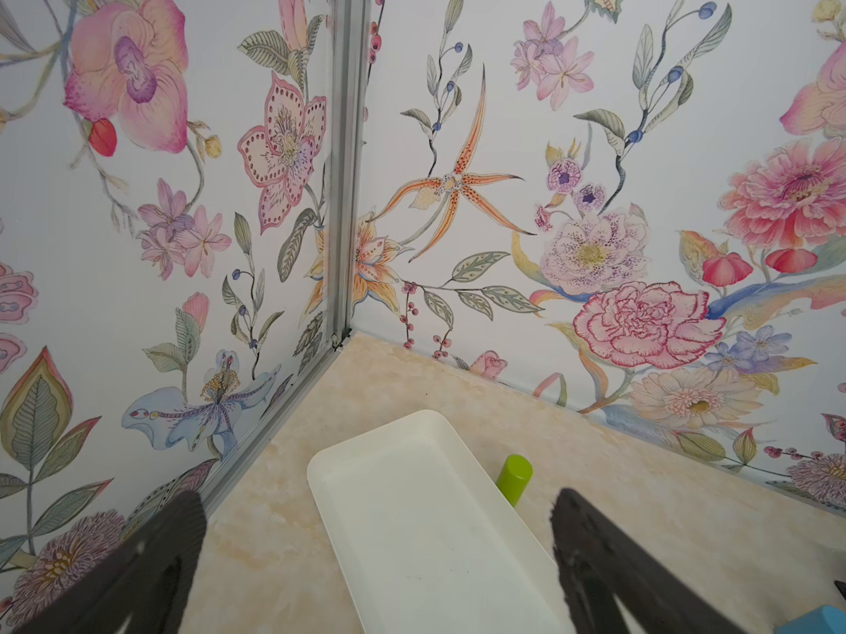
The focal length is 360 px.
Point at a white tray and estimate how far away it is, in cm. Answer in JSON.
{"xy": [446, 564], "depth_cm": 36.5}
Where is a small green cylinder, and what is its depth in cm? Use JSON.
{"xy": [516, 472], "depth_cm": 39.4}
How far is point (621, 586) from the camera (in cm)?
6.9
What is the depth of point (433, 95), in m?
0.454
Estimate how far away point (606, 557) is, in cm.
7.3
